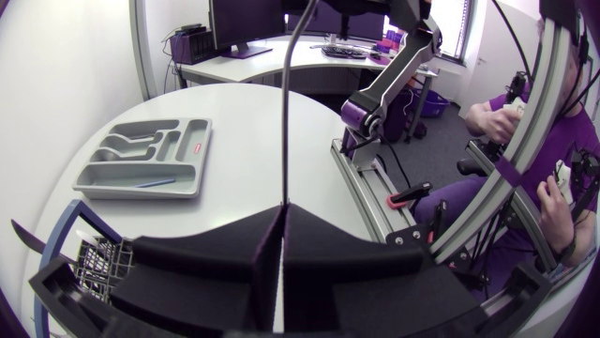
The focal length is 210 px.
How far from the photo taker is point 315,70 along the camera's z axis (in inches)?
88.33

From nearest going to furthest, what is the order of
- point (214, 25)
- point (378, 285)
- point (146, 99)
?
1. point (378, 285)
2. point (146, 99)
3. point (214, 25)

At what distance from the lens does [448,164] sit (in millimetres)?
1627

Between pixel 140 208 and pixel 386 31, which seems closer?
pixel 140 208

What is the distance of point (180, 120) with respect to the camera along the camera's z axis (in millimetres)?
554

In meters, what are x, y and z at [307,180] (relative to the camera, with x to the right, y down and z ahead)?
(0.036, 0.060, 0.458)

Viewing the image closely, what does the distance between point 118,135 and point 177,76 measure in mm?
1105

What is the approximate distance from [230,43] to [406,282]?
1.35 metres

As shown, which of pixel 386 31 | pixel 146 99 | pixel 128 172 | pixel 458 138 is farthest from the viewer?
pixel 458 138

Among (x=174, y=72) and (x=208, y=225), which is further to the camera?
(x=174, y=72)

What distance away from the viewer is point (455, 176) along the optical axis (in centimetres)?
150.3

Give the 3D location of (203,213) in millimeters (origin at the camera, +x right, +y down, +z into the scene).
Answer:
(-168, 116, 373)

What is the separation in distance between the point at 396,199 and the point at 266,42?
179.1 cm

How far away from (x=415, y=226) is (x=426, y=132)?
2112 millimetres

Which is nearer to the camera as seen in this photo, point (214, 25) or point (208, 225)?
point (208, 225)

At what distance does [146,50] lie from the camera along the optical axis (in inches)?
26.32

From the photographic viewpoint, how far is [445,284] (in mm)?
31

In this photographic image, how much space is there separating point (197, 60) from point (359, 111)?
117.0cm

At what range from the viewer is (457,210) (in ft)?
1.77

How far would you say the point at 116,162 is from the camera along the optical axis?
0.38 metres

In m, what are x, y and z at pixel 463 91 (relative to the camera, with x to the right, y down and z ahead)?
(2.969, -1.062, 2.653)

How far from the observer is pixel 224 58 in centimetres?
126.2

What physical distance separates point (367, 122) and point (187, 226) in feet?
1.28
